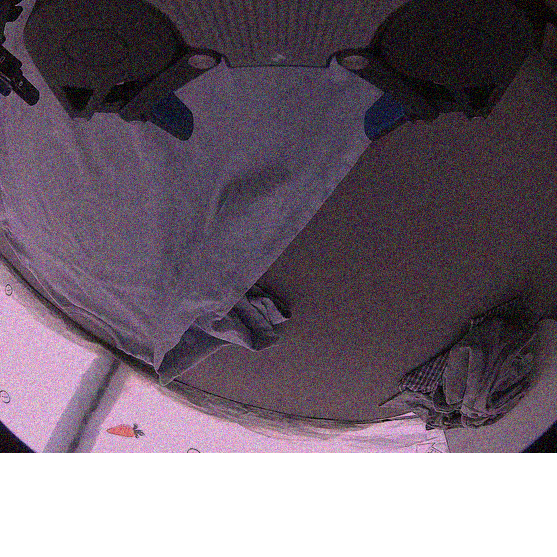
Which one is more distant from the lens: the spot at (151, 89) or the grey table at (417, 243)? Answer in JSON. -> {"value": "grey table at (417, 243)"}
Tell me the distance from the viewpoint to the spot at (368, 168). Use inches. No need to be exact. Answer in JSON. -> {"value_in": 8}
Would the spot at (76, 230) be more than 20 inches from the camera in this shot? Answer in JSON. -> {"value": false}
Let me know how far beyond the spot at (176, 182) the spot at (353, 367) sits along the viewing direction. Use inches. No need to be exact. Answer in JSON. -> {"value_in": 4}
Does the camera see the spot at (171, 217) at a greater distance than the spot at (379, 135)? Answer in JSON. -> {"value": true}
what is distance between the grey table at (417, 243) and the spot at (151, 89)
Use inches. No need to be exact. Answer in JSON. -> {"value_in": 10}
